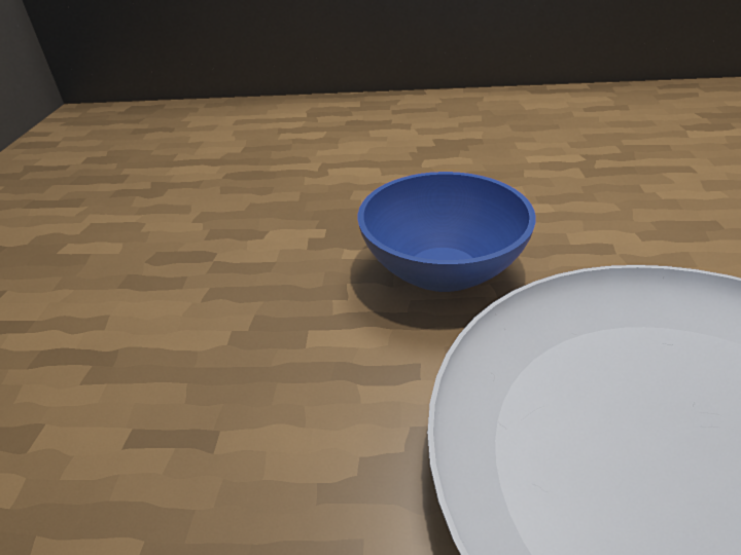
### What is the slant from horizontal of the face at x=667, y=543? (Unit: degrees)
0 degrees.

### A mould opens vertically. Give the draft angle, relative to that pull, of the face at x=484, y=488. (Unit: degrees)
67 degrees.

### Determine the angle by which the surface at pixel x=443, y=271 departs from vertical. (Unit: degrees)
14 degrees.

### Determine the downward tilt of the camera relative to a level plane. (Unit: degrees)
38 degrees.

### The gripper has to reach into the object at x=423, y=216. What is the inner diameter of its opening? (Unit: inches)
4.0 inches.

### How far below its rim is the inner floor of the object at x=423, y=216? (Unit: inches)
1.7 inches.

